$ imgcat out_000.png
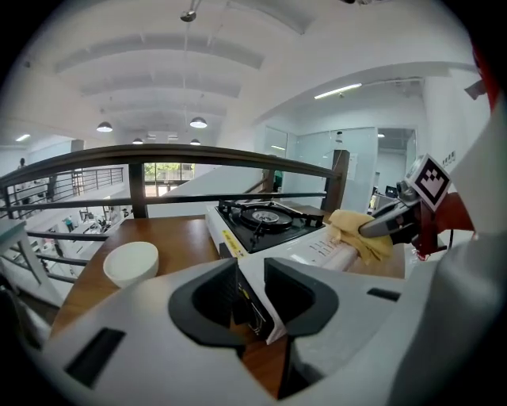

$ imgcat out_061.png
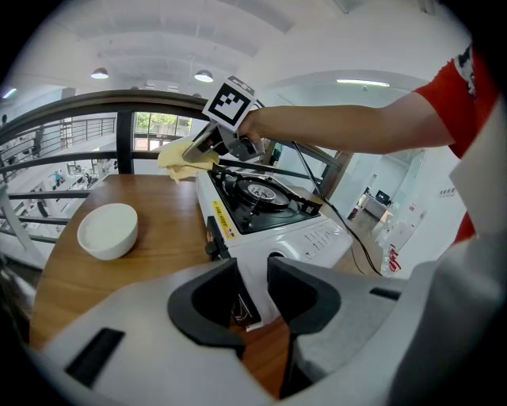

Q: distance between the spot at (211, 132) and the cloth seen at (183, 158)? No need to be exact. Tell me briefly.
roughly 9 cm

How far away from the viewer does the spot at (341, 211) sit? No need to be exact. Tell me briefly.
272 cm, roughly.

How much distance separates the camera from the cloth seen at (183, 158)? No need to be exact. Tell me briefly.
Somewhere near 24 cm.

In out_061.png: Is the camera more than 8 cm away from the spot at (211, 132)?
Yep.

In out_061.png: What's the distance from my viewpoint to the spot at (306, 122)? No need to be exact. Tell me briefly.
Depth: 18 cm.

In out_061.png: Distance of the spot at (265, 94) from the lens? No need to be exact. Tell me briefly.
Estimated at 245 cm.

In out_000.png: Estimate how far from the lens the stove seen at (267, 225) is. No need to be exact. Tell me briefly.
24 cm or so.

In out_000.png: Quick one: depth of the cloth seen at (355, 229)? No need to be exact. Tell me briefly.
Looks like 19 cm.

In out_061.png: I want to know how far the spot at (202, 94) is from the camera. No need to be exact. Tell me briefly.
464 cm from the camera.

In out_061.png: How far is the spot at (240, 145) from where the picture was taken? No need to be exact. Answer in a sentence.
It's roughly 24 cm from the lens.

